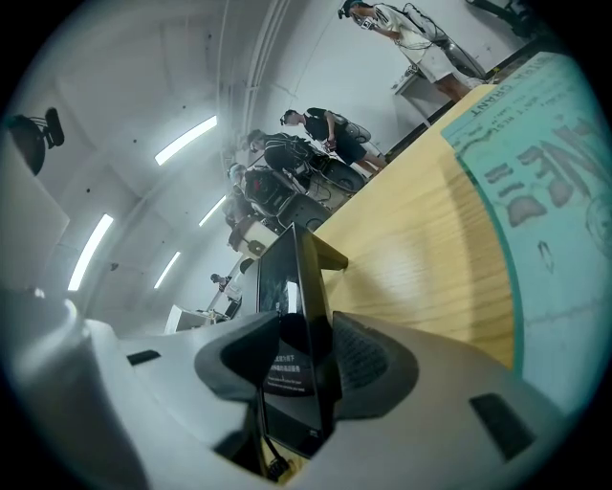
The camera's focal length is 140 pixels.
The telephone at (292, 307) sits 10.3 centimeters from the camera.
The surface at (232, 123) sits 243.7 centimeters from the camera.
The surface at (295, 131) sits 259.0 centimeters from the camera.
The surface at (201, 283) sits 389.7 centimeters from the camera.
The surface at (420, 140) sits 18.8 centimeters from the camera.
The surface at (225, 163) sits 323.4 centimeters from the camera.
